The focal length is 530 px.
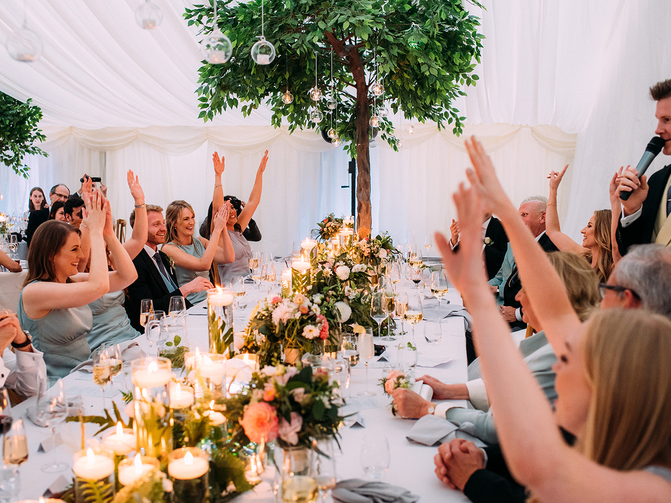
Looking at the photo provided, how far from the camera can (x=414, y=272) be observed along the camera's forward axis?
3.91 m

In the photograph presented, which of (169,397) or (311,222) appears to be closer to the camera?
(169,397)

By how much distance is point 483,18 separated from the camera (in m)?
6.04

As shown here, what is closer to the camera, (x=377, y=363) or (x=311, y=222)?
(x=377, y=363)

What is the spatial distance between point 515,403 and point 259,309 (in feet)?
4.84

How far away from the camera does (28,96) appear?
7677 mm

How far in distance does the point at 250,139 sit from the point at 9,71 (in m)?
3.62

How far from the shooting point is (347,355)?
6.66ft

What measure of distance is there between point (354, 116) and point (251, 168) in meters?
3.86

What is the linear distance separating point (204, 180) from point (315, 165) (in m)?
2.11

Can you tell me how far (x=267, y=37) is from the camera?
4.18 m

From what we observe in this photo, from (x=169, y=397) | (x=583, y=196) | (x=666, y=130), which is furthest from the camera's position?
(x=583, y=196)

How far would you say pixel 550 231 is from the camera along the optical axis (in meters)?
3.72

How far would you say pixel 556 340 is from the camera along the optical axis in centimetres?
145

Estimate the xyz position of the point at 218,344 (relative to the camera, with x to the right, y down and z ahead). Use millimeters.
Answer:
(-448, 357, 2029)

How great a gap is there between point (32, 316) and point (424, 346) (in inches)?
76.6

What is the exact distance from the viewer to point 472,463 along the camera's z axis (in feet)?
4.63

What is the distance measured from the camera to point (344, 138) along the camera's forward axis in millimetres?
5988

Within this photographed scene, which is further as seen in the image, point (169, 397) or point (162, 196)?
point (162, 196)

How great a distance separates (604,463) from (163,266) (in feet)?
12.0

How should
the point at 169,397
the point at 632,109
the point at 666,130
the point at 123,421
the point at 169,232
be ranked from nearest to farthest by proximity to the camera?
the point at 169,397 < the point at 123,421 < the point at 666,130 < the point at 169,232 < the point at 632,109

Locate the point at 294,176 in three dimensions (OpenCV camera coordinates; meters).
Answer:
(-0.73, -1.34, 9.36)

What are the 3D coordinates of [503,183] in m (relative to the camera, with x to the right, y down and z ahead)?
(2.67, -1.08, 8.36)
